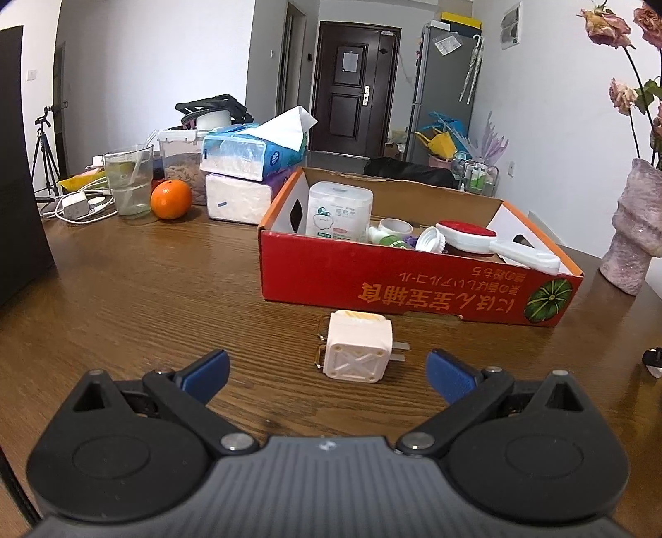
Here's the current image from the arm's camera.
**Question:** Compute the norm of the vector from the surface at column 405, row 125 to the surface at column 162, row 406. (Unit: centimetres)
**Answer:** 474.8 cm.

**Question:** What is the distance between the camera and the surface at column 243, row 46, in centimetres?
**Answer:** 199.4 cm.

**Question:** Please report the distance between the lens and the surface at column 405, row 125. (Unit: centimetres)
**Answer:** 408.7 cm.

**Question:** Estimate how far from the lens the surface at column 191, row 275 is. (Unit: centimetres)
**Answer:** 30.1 cm.

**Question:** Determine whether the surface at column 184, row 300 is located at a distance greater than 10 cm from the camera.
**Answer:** Yes.

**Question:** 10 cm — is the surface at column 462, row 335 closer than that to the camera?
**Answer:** No.

